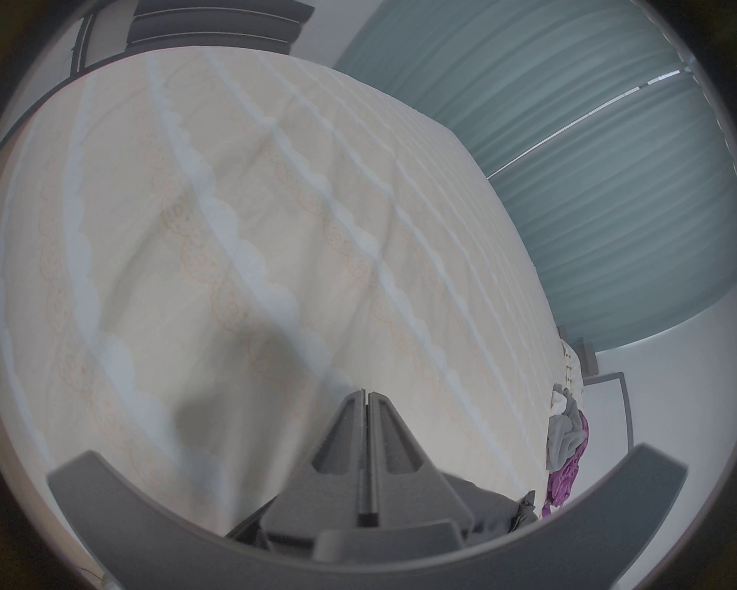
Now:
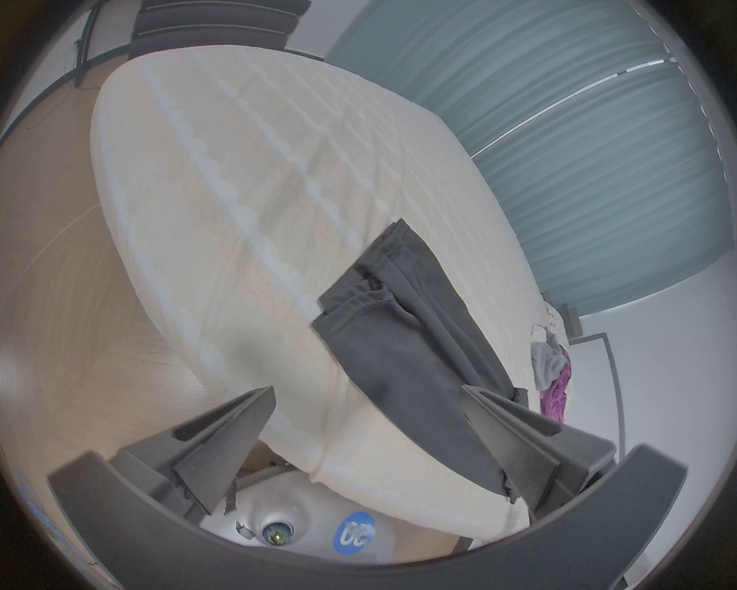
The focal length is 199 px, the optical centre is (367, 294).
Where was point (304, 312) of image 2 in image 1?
out of view
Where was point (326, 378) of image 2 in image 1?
out of view
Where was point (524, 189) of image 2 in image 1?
[545, 214]
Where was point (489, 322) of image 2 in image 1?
[503, 451]
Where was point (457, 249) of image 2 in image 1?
[476, 359]
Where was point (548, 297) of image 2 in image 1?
[564, 332]
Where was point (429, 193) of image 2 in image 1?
[437, 258]
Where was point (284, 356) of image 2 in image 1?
out of view
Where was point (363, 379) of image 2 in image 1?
out of view
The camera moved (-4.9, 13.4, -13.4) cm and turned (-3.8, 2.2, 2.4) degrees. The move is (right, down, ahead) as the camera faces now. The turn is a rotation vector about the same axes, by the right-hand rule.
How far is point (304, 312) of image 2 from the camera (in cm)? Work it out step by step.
Same point in image 1: out of view, so can't triangulate
Depth ≈ 13.8 cm
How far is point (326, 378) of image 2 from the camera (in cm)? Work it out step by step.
Same point in image 1: out of view, so can't triangulate
Depth ≈ 13.4 cm
